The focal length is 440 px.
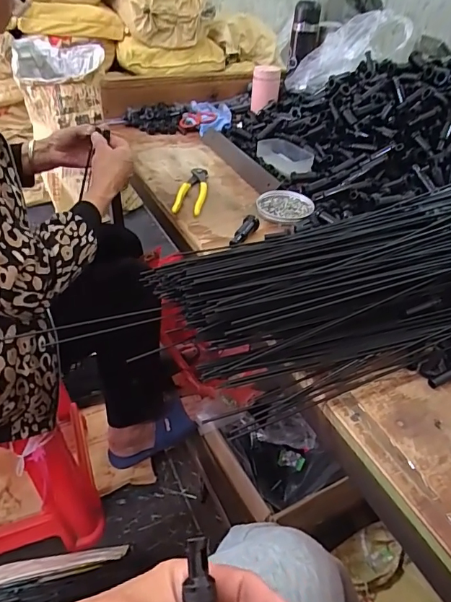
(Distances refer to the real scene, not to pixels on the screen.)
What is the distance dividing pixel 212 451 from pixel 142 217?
4.737 feet

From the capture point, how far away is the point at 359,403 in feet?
1.380

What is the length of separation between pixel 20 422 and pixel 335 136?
0.747 m

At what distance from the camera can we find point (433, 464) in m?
0.372

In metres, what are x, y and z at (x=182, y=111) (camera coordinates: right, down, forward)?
(-0.103, -0.449, 1.053)

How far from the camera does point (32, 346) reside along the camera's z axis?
67.0 centimetres

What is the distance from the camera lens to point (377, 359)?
45.4 cm

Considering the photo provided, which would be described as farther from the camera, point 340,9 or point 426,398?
point 340,9

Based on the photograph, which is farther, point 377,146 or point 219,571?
point 377,146

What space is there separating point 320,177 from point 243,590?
26.23 inches

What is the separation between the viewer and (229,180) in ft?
2.651

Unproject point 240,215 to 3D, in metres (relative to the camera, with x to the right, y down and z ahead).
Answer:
(0.024, -0.136, 0.708)

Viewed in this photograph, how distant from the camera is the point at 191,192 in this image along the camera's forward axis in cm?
75.3

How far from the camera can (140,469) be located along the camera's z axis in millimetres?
1116

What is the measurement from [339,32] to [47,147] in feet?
2.300

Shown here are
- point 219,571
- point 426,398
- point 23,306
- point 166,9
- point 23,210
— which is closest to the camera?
point 219,571

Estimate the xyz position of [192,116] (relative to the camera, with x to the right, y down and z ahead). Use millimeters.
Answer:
(-76, -420, 1014)

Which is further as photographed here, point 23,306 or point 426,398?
point 23,306

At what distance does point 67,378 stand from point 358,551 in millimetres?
942

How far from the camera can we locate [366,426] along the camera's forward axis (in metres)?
0.400

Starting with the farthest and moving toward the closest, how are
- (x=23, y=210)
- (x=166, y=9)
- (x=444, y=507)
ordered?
(x=166, y=9) > (x=23, y=210) > (x=444, y=507)

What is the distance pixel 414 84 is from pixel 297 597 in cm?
85.6

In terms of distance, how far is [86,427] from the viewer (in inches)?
47.95
